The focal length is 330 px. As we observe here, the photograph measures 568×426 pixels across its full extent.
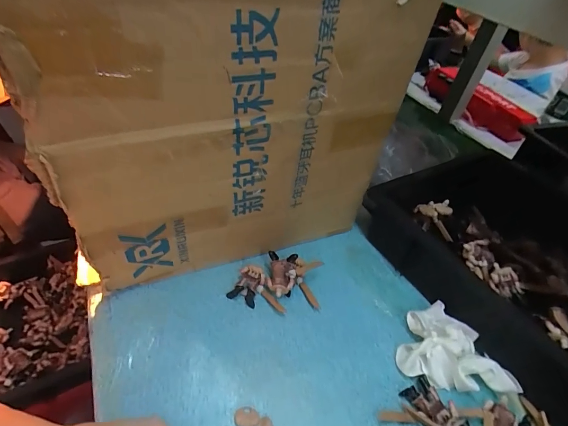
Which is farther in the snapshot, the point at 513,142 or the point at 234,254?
the point at 513,142

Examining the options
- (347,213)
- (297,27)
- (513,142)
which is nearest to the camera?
(297,27)

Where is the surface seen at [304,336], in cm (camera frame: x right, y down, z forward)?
(2.5, 15.2, 40.8)

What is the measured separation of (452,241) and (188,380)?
0.425 m

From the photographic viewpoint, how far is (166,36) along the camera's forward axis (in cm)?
23.7

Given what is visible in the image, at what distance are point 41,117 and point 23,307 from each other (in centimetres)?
64.0

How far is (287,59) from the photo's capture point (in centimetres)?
28.7

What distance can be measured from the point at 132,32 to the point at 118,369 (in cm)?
33.3

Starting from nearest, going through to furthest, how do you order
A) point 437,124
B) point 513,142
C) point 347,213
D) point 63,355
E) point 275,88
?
point 275,88
point 347,213
point 63,355
point 513,142
point 437,124

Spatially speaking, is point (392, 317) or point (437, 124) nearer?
point (392, 317)

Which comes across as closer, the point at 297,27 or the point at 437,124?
the point at 297,27

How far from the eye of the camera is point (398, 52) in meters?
0.331

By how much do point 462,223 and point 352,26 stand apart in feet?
1.163

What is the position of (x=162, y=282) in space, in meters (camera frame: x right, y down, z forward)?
(-0.163, 0.093, 0.438)

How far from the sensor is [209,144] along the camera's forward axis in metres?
0.311

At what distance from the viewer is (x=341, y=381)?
371 millimetres

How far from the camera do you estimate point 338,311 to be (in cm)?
43.6

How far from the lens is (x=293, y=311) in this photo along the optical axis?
0.434m

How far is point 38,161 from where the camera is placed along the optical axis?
0.252 metres

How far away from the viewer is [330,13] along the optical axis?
27.5 cm

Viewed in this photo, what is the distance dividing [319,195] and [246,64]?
211 mm

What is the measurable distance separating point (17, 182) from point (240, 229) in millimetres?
646

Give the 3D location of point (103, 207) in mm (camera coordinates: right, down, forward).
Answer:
(-174, -5, 311)
